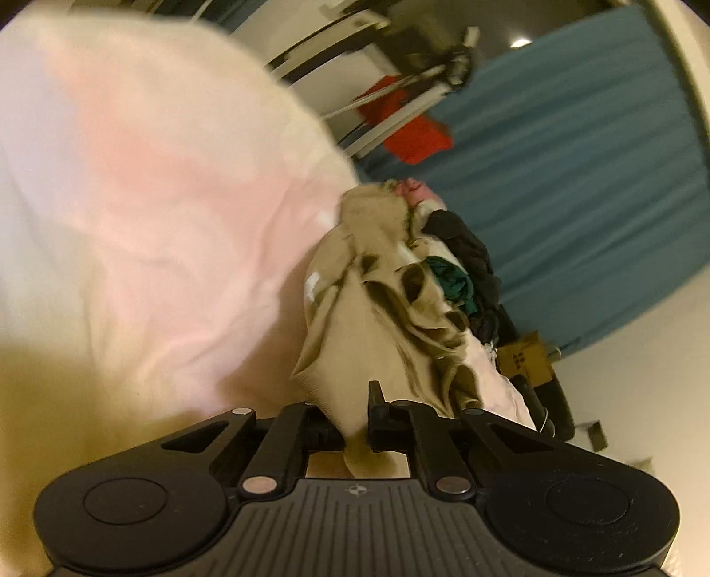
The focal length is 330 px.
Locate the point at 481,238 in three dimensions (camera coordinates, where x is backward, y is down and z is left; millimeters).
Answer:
(-1528, -364, -595)

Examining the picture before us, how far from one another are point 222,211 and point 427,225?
102.8 cm

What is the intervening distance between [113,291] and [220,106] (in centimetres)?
22.4

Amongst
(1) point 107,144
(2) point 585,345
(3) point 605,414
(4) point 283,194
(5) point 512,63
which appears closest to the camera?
(1) point 107,144

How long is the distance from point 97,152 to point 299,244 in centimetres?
17.6

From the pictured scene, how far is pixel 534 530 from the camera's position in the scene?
4.4 cm

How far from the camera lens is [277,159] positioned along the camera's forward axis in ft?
1.017

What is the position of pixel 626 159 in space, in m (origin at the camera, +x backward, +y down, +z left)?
(-1.140, -0.778, -1.351)

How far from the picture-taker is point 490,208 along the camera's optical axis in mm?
1445

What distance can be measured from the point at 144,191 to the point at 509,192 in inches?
61.47

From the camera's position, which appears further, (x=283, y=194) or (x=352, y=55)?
(x=352, y=55)

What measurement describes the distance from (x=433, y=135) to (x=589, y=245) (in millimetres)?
1089

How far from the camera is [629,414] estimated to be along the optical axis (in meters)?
1.306

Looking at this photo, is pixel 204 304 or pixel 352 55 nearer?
pixel 204 304

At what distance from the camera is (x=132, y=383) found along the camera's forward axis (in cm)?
11.8

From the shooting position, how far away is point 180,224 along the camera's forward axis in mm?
178

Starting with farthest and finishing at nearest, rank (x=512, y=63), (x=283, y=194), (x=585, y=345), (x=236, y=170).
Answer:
(x=585, y=345) → (x=512, y=63) → (x=283, y=194) → (x=236, y=170)

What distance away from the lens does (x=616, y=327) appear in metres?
1.694

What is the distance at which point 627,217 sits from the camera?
51.05 inches

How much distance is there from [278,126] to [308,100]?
4.097ft

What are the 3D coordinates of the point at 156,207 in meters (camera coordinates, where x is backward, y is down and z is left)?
(-0.166, -0.063, 0.122)

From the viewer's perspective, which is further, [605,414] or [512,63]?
[605,414]

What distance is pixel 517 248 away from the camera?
5.009 ft
